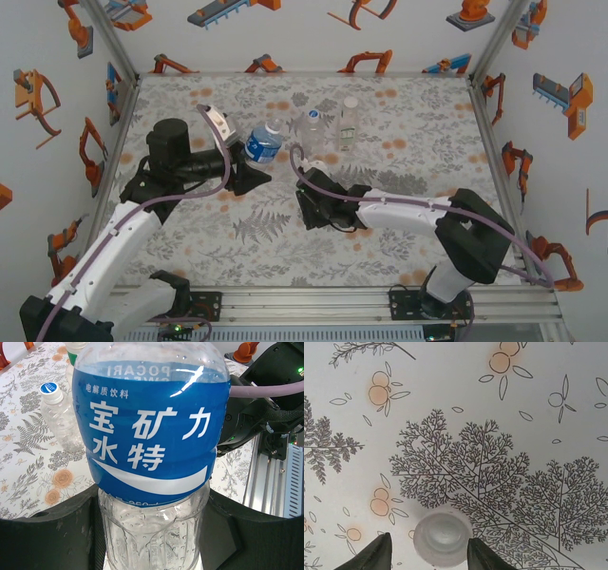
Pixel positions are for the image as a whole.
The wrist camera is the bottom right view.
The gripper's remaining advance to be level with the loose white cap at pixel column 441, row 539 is 0.6in.
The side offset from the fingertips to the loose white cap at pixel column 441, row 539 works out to 0.3in to the right.
